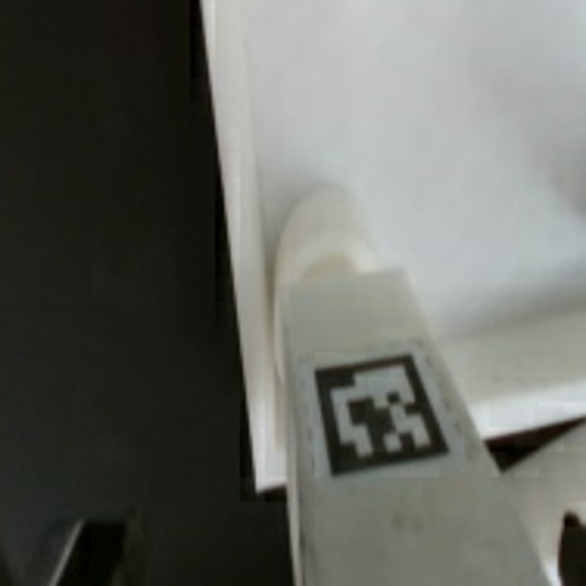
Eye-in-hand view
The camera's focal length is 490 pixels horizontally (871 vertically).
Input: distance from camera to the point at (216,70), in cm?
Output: That's 12.1 centimetres.
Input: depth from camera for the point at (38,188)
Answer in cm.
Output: I'd say 15.8 centimetres.
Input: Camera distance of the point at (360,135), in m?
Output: Its depth is about 0.150 metres.
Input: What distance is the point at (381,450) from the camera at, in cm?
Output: Depth: 8.2 centimetres.
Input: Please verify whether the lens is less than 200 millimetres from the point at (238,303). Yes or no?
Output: yes
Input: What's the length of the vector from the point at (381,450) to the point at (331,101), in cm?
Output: Just about 8.1 centimetres.
